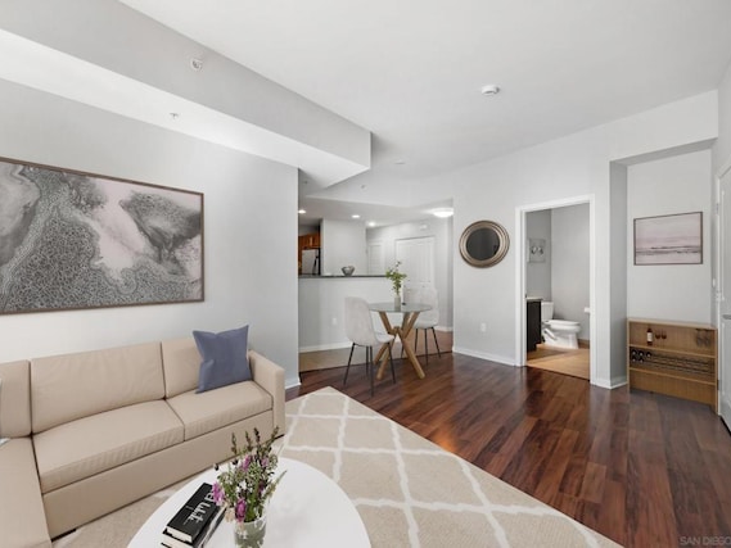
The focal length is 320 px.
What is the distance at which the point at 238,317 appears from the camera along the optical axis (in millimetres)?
2998

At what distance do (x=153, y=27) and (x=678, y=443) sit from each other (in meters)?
4.44

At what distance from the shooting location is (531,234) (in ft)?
18.2

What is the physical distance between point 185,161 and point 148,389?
1809 millimetres

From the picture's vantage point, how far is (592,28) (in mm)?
2116

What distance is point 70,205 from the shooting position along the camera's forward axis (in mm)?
2042

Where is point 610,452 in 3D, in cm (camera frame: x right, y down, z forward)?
(162, 119, 225)

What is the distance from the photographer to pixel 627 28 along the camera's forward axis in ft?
7.01

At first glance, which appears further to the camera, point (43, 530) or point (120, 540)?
point (120, 540)

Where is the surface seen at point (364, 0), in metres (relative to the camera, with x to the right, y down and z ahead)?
(-0.02, -1.54, 1.81)

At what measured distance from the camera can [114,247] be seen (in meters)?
2.23

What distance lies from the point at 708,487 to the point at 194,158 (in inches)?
161

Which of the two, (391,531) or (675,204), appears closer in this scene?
(391,531)

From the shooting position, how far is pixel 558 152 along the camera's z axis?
3.83 metres

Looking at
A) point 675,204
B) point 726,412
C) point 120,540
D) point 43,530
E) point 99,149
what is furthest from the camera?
point 675,204

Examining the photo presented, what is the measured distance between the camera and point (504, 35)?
7.00 ft

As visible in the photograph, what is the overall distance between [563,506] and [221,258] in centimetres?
293

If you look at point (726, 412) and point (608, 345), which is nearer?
point (726, 412)

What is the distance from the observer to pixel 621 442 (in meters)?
2.39

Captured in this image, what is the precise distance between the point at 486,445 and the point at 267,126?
9.45 feet

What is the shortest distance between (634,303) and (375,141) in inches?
132

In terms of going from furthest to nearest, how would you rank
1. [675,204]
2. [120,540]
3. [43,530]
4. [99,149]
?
[675,204] → [99,149] → [120,540] → [43,530]

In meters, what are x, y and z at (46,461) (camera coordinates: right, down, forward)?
(-1.49, 0.87, 1.41)
